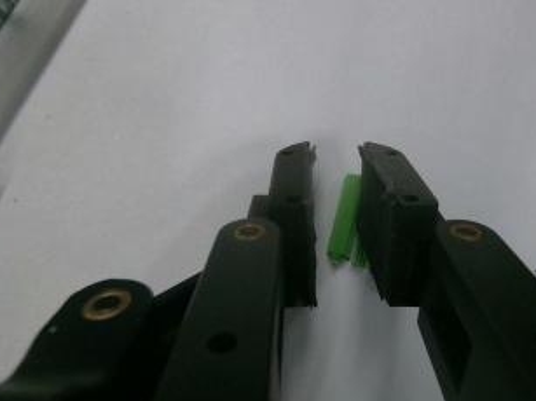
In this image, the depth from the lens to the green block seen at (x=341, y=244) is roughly 108 mm.
